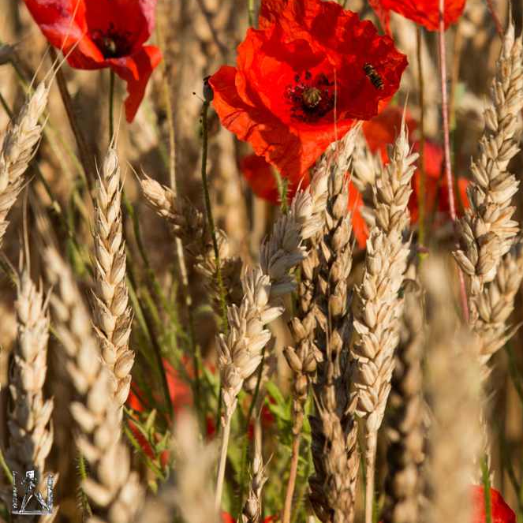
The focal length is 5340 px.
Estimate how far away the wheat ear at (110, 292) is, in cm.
182.8
